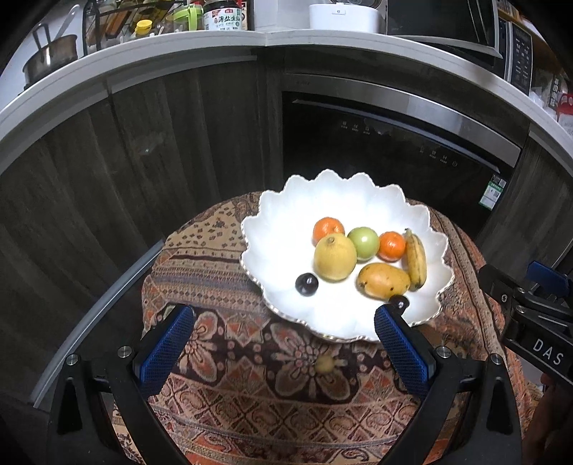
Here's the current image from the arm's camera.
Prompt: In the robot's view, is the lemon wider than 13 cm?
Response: No.

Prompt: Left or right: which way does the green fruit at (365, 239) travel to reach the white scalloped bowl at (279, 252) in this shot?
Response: Left.

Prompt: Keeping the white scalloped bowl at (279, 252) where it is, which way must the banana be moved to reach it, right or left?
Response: Left.

